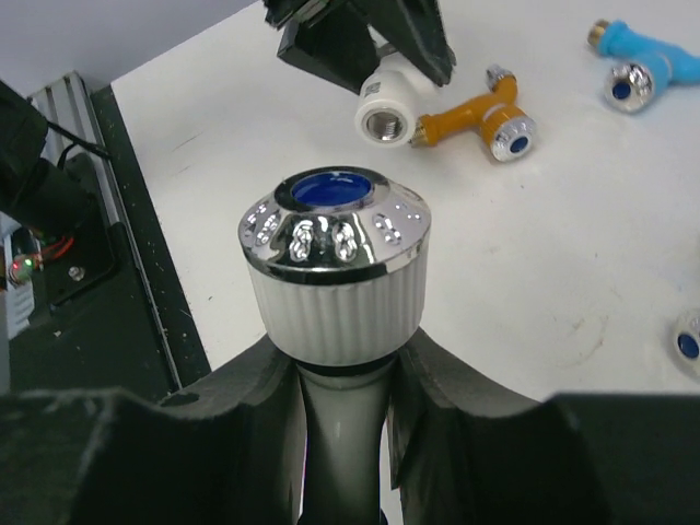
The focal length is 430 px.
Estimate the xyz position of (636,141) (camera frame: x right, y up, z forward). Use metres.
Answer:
(0.225, 0.100, 0.333)

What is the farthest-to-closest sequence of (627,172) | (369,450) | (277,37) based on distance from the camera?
(277,37)
(627,172)
(369,450)

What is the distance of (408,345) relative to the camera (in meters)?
0.104

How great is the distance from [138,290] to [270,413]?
35.4 cm

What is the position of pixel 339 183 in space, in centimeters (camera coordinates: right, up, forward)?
(-0.3, 1.8, 9.2)

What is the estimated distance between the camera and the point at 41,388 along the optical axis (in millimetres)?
347

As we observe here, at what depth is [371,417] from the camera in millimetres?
101

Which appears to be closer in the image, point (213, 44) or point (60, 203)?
point (60, 203)

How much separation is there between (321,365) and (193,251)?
0.332 metres

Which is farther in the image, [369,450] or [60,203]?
[60,203]

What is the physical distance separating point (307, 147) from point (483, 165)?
169 mm

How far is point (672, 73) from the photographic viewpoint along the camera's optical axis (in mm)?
330

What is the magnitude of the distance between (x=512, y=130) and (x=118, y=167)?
1.387ft

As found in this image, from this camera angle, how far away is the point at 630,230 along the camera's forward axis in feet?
0.981

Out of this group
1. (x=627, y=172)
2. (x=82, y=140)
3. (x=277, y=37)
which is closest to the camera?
(x=627, y=172)

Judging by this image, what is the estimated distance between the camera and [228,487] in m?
0.056

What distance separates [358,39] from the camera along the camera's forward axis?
0.277 m

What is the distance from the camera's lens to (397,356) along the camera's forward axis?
3.96 inches

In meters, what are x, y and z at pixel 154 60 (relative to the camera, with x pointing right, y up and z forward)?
(-0.271, 0.286, 0.583)

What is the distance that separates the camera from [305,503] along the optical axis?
10.6 centimetres

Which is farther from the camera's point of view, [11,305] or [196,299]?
[11,305]

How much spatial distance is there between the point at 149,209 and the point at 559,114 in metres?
0.400
